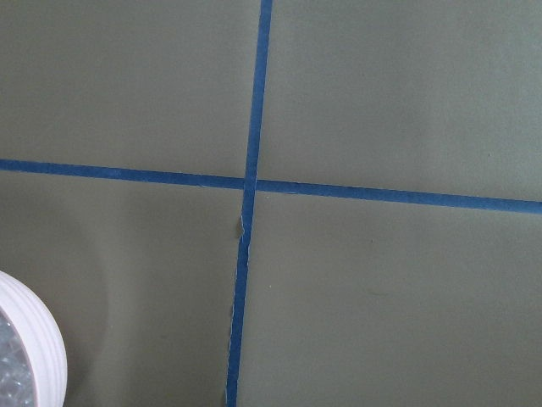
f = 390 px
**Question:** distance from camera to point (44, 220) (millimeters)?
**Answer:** I'd estimate 350 millimeters.

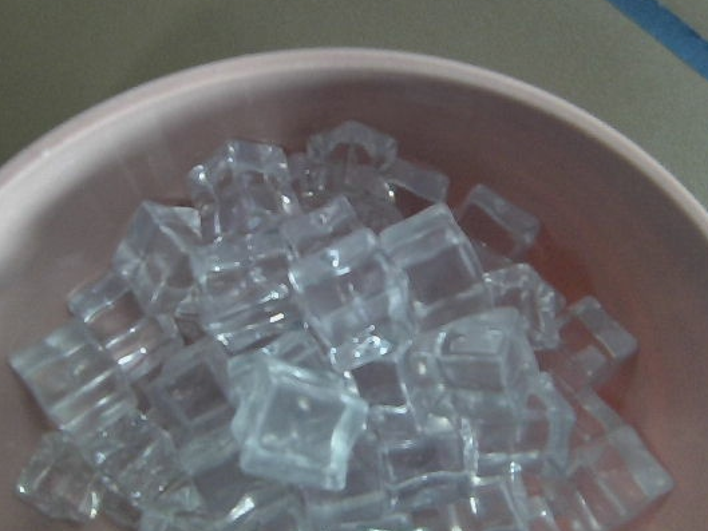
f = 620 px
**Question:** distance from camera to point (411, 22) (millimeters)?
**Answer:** I'd estimate 205 millimeters.

